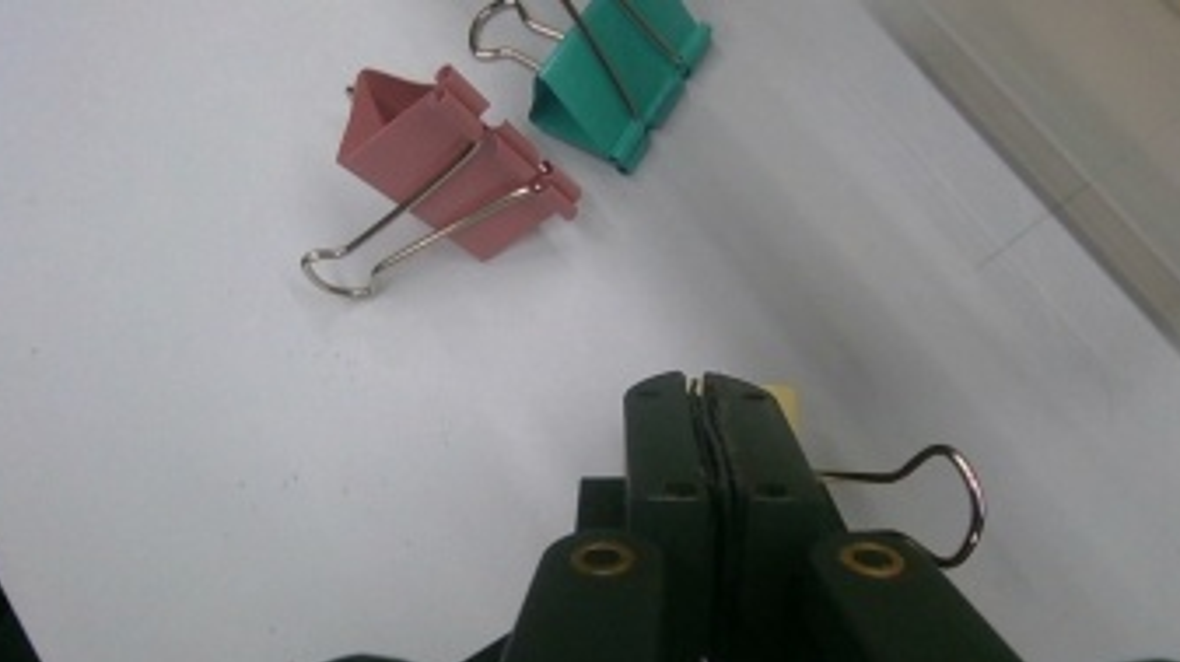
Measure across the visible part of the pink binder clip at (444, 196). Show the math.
True span ~ 4.0 cm
Endpoints: (345, 167), (536, 223)
Span in the image = sqrt((536 - 345)**2 + (223 - 167)**2) = 199 px
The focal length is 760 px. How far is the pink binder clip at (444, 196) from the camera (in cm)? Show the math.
Depth = focal length * true span / span in the image = 760 * 4.0 / 199 = 15.3 cm
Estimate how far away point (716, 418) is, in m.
0.105
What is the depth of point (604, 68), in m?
0.165
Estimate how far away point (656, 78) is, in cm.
17.4
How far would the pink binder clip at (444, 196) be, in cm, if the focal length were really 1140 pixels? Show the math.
Depth = focal length * true span / span in the image = 1140 * 4.0 / 199 = 22.9 cm
